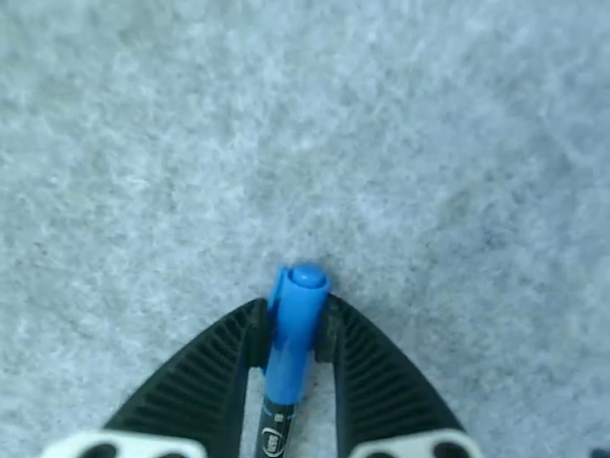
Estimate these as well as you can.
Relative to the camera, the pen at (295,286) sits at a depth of one hundred six millimetres.
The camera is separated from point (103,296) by one hundred twenty millimetres.
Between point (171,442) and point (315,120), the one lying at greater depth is point (315,120).
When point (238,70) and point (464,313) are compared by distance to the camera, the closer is point (238,70).
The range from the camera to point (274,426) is one hundred twenty-one millimetres.
